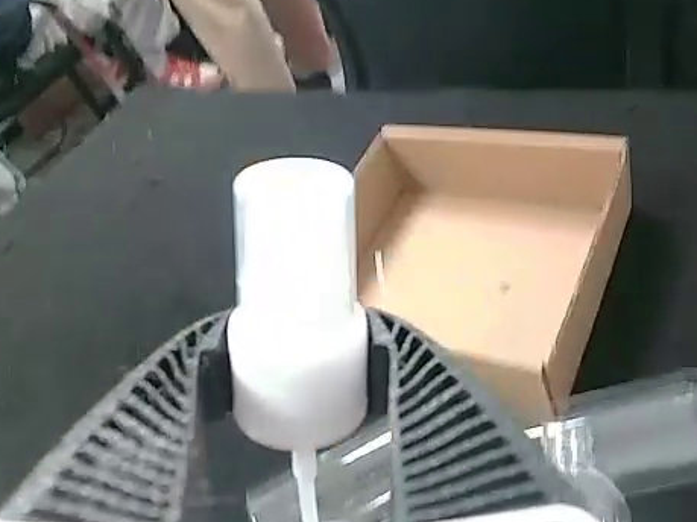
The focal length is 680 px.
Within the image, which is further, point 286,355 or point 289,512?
point 289,512

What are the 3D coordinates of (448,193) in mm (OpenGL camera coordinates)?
(64, 43, -434)

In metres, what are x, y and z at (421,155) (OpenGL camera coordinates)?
(0.045, 0.065, -0.420)

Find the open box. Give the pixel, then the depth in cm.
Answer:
[510, 245], 39.5 cm

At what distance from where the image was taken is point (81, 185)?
0.619 m

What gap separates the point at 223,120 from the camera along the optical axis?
0.612m

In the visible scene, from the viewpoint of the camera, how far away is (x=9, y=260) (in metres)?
0.579

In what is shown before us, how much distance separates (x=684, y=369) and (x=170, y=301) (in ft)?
1.041

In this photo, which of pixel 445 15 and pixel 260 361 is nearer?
pixel 260 361

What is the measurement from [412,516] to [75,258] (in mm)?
515

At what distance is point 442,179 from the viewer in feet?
1.402

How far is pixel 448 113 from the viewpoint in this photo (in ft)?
1.644

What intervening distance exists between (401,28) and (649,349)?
1.576ft

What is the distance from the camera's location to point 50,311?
511 mm

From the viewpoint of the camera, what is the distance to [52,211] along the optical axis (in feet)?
1.992

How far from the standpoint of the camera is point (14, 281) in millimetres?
554

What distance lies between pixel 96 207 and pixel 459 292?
0.348 m

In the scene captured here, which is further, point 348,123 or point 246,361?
point 348,123
